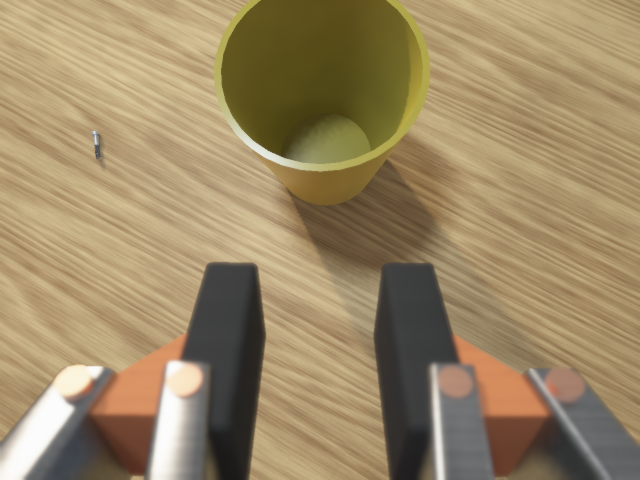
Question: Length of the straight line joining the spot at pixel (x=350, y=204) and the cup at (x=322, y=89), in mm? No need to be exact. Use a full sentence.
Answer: The distance from the spot at pixel (x=350, y=204) to the cup at (x=322, y=89) is 70 mm.

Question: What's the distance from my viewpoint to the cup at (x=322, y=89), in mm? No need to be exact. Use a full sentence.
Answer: The depth of the cup at (x=322, y=89) is 257 mm.

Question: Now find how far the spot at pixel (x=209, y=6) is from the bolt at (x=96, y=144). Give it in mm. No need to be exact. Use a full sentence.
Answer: Taking depth into account, the bolt at (x=96, y=144) and the spot at pixel (x=209, y=6) are 121 mm apart.

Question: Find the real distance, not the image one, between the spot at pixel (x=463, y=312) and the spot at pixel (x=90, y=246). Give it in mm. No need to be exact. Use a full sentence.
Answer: In the real scene, the spot at pixel (x=463, y=312) and the spot at pixel (x=90, y=246) are separated by 229 mm, point to point.

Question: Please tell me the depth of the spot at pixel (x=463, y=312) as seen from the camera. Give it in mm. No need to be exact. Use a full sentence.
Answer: The spot at pixel (x=463, y=312) is at a depth of 257 mm.

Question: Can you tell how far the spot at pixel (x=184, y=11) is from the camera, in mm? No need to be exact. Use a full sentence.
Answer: In this image, the depth of the spot at pixel (x=184, y=11) is roughly 301 mm.

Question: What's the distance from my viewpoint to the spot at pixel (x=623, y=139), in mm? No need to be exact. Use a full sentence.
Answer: From where the picture was taken, the spot at pixel (x=623, y=139) is about 274 mm away.

